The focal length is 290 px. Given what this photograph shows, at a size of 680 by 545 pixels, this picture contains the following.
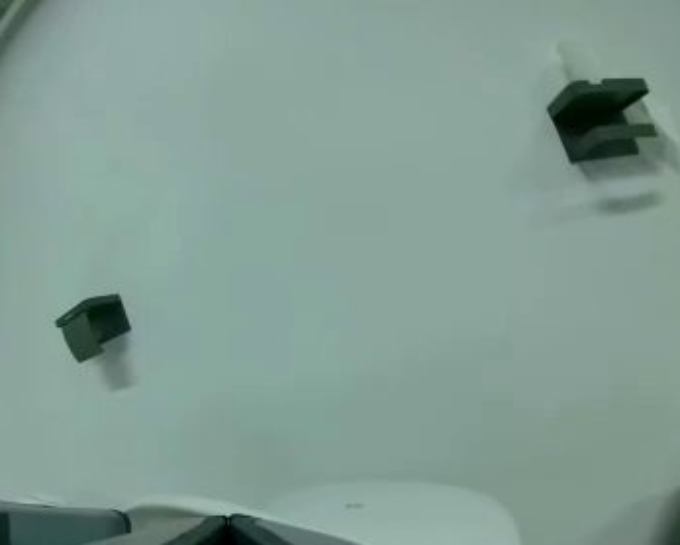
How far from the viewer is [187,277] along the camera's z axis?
0.58 metres

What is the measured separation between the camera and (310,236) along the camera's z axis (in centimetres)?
55.3

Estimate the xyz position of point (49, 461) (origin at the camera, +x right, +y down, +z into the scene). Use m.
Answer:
(-1.163, 0.733, 0.642)

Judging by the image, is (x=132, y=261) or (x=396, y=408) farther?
(x=132, y=261)

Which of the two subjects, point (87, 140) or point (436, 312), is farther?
point (87, 140)

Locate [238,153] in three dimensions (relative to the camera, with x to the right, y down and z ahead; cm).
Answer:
(-18.5, -24.3, 57.4)

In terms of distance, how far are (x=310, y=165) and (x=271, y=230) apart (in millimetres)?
137

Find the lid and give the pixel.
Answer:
[408, 518]

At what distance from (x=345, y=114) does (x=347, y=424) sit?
569 millimetres

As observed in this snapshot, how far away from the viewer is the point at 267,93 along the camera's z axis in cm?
56.9

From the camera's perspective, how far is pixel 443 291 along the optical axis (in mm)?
525

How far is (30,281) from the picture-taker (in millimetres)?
657

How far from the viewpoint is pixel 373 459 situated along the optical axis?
52.2 cm

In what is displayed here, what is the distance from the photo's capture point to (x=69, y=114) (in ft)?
2.10

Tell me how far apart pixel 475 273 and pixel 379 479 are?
420mm

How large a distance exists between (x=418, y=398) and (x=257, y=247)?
407mm

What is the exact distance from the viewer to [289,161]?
0.56 m
